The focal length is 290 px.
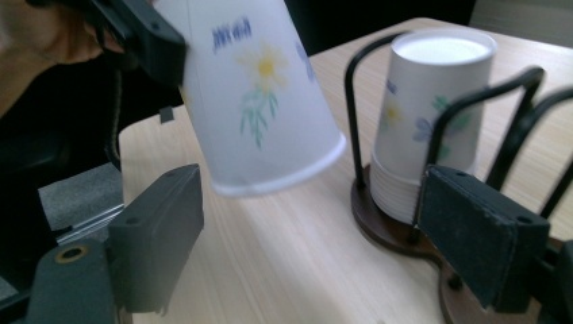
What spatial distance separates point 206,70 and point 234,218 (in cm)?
18.3

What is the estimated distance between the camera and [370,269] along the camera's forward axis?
212 mm

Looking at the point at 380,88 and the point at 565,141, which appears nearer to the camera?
the point at 565,141

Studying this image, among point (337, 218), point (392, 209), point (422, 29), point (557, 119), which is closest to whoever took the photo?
point (392, 209)

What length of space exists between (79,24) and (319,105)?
7.87 inches

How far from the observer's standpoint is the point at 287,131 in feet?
0.386

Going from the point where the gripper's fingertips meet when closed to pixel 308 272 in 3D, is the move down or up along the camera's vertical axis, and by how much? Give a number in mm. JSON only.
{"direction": "down", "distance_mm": 74}

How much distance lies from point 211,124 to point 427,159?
4.50 inches

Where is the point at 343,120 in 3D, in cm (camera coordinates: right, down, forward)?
(7.2, -5.1, 36.1)

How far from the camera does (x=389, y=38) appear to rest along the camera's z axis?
0.194 meters

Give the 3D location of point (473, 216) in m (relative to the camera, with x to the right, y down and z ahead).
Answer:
(0.047, 0.014, 0.073)

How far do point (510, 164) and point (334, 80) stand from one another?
34.8cm

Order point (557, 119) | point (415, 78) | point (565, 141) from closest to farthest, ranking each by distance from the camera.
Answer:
point (415, 78) < point (565, 141) < point (557, 119)

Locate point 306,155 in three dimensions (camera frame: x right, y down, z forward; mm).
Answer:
(9, -3, 122)

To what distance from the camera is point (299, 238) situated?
24.2 centimetres

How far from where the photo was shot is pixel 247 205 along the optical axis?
28.0cm

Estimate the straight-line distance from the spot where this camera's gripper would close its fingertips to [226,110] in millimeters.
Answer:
43

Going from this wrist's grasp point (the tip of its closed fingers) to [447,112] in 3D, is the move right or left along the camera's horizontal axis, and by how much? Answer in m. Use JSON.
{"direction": "right", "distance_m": 0.068}

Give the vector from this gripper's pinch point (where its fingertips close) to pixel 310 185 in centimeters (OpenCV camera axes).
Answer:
(1.5, 1.4, 17.3)

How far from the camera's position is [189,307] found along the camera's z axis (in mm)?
214

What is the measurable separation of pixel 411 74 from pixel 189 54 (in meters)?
0.116

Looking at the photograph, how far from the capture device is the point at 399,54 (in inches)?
6.45

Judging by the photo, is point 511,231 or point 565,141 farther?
point 565,141

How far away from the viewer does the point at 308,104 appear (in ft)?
0.398

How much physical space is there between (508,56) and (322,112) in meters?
0.427

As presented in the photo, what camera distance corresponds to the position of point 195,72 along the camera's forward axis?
0.113 metres

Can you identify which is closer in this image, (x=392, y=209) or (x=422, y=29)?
(x=392, y=209)
